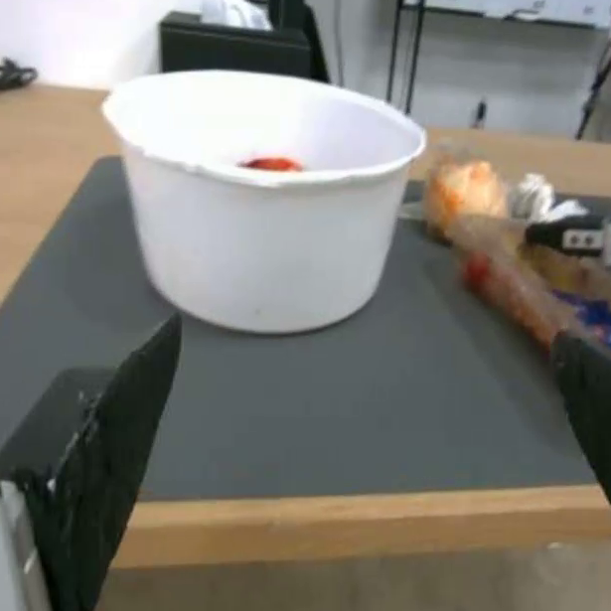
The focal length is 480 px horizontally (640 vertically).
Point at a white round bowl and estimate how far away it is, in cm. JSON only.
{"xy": [256, 250], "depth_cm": 30.6}
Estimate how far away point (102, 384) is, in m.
0.09
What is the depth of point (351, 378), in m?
0.32
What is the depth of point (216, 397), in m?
0.30
